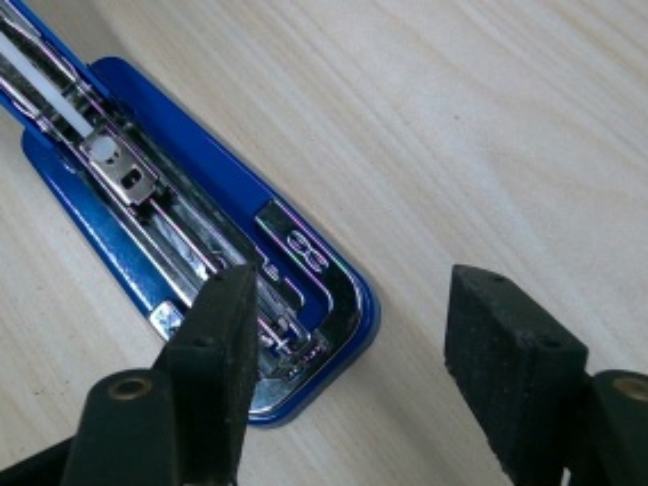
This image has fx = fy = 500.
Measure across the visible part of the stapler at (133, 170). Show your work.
True size ≈ 5.1 cm
Opposite edges: (77, 225), (189, 117)
Apparent size = √((189 − 77)² + (225 − 117)²) = 156 px
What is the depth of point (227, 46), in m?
0.177
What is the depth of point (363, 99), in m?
0.167
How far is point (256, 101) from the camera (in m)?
0.172
